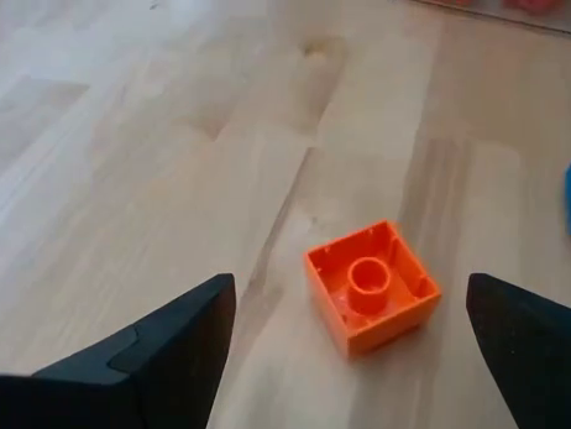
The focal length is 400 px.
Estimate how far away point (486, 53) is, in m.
0.229
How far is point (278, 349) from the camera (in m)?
0.134
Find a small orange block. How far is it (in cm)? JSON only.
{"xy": [375, 288], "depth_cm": 12.6}
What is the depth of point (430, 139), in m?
0.189
